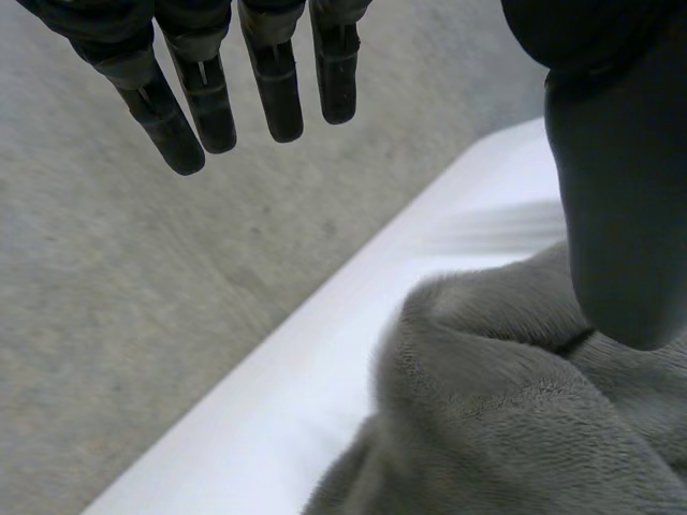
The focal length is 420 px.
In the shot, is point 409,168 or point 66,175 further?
point 409,168

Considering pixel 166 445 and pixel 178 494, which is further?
pixel 166 445

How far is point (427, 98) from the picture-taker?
88.2 cm

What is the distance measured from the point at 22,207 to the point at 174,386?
321 mm

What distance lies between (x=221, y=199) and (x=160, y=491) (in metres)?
0.41

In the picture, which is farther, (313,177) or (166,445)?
(313,177)

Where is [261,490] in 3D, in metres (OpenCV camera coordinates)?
(-0.082, 0.227, 0.413)

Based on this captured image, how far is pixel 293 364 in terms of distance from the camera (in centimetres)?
58.7

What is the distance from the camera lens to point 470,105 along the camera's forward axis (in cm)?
94.3

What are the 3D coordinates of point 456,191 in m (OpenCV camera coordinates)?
(0.207, -0.129, 0.779)

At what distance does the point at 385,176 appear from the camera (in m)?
0.83

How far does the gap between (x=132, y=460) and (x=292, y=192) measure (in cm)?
48.1

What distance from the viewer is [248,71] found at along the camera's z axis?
0.69 metres

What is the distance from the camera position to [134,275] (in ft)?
2.00

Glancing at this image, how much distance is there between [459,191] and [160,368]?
0.58m

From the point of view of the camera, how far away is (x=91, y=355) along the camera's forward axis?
58.4cm

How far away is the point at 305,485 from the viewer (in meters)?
0.39

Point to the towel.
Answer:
(505, 408)
